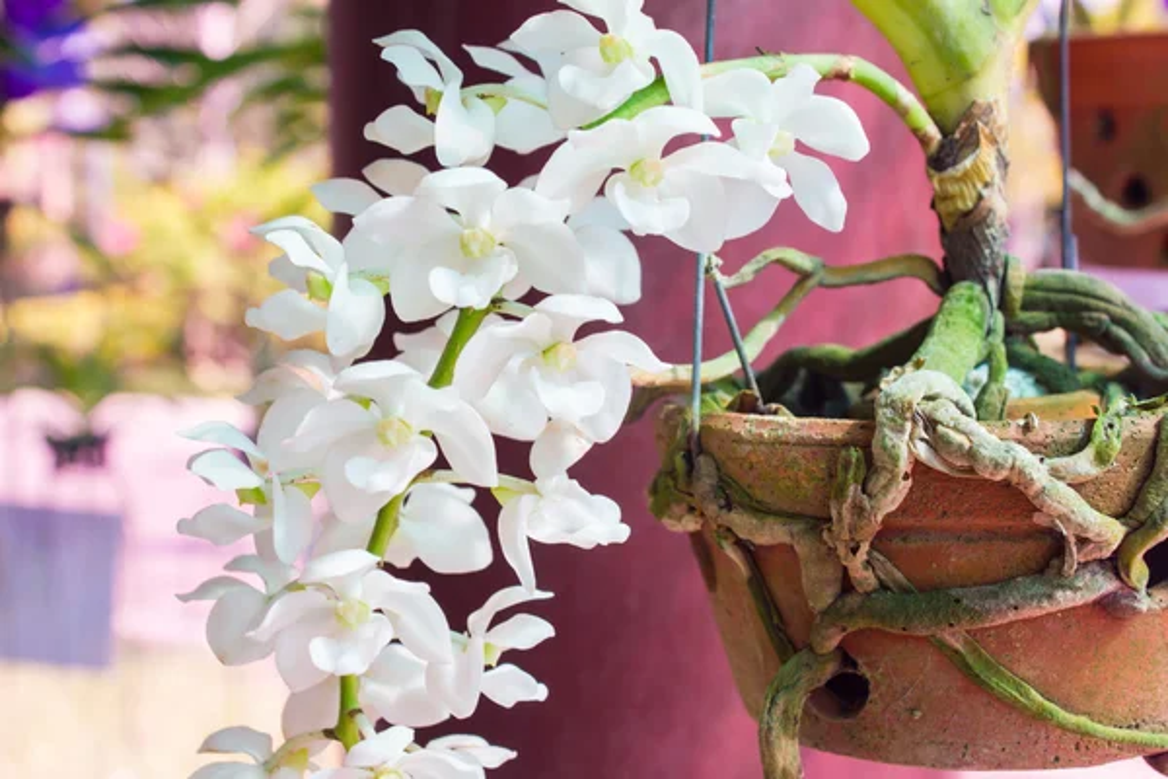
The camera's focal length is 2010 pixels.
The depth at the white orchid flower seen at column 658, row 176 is 48.7 cm.
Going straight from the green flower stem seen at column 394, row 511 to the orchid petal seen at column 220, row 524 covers 4.5 cm.
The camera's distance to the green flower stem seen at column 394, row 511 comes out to 48.7 cm.
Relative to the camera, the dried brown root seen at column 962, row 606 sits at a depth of 54.6 cm.
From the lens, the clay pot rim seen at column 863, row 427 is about 54.0 cm away.
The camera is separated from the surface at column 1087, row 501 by 54.0 cm.
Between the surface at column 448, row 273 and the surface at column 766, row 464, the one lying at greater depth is the surface at column 766, row 464.
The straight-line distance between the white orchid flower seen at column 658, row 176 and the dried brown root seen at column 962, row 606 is 15.1 cm.
